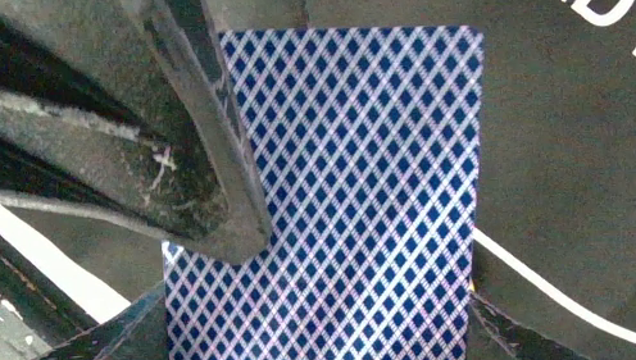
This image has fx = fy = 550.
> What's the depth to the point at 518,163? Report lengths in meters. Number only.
0.234
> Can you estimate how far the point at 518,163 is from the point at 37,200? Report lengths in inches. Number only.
7.7
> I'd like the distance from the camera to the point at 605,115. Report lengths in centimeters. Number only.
22.6
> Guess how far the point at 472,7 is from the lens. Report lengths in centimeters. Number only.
22.8
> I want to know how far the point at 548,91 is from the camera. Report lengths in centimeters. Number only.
22.8
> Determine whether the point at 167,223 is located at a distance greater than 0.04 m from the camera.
yes
